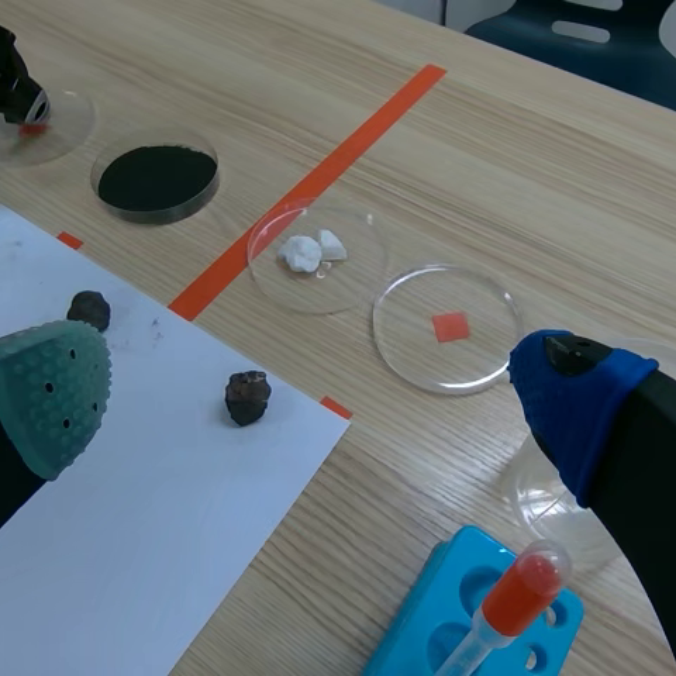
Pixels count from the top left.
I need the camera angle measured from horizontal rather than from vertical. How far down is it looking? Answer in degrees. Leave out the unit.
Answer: 59
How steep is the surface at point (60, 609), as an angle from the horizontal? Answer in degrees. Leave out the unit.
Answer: 1
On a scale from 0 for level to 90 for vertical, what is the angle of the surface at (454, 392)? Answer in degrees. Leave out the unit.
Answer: 0
